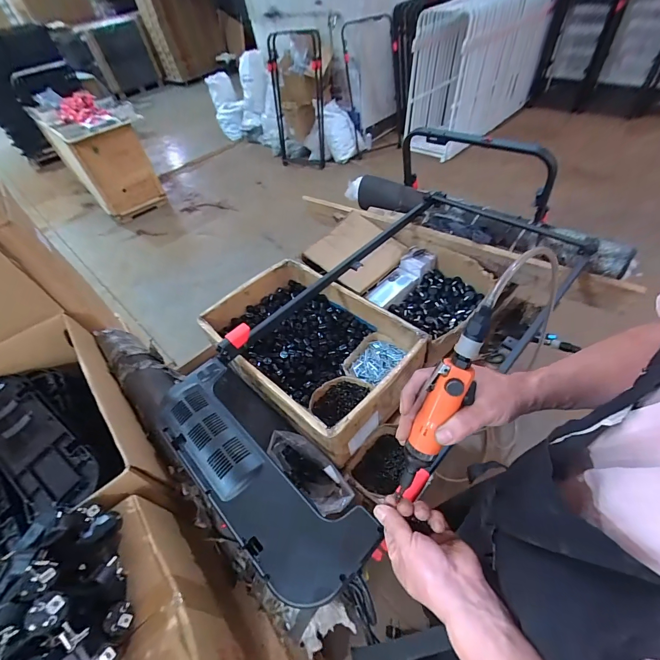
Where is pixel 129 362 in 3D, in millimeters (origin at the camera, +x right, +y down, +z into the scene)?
(-495, 80, 826)

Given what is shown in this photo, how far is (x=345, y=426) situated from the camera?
2.174ft

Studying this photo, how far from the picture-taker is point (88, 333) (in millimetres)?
873

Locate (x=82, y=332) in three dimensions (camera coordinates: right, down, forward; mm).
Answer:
(-632, 7, 857)

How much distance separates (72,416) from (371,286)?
824 millimetres

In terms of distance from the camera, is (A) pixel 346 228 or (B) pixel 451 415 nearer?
(B) pixel 451 415

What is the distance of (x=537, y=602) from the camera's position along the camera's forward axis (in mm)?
310

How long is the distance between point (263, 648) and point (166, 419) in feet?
1.46

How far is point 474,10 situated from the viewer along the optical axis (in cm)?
150.9

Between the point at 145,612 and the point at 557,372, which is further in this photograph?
the point at 145,612

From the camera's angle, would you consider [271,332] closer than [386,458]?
No

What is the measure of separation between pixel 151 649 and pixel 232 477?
0.719 feet

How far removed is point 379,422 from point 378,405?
7.8 cm

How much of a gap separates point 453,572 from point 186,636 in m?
0.35

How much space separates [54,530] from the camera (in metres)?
0.46

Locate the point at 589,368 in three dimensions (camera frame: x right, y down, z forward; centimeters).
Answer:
(30.8, 4.6, 39.7)

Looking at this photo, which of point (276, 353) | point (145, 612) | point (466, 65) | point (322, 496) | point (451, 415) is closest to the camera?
point (451, 415)

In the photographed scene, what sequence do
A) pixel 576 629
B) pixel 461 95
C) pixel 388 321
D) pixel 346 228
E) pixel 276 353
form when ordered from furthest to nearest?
1. pixel 461 95
2. pixel 346 228
3. pixel 276 353
4. pixel 388 321
5. pixel 576 629

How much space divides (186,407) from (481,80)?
8.823 feet

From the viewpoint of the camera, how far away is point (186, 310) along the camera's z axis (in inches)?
88.61

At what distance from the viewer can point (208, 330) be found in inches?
34.38

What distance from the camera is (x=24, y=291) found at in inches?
30.72

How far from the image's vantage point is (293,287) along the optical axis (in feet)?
3.50
